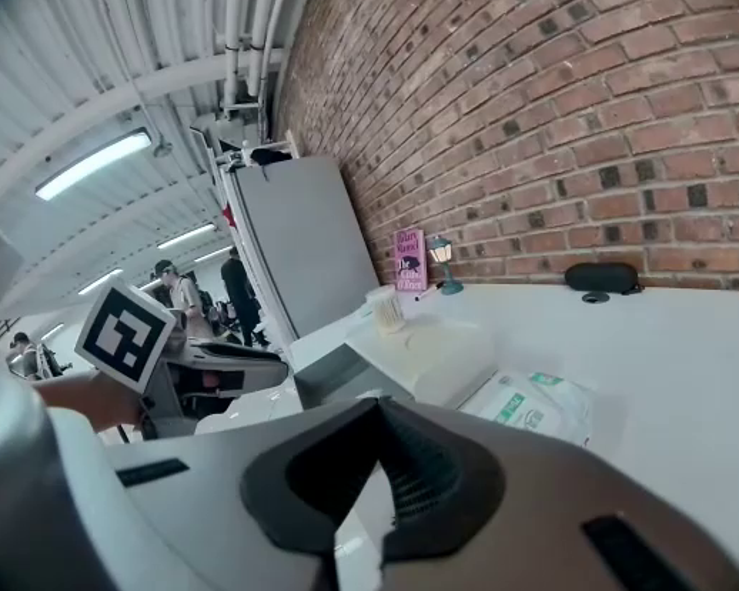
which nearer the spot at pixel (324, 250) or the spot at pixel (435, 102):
the spot at pixel (435, 102)
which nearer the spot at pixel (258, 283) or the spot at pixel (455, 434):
the spot at pixel (455, 434)
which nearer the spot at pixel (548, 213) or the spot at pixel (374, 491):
the spot at pixel (374, 491)
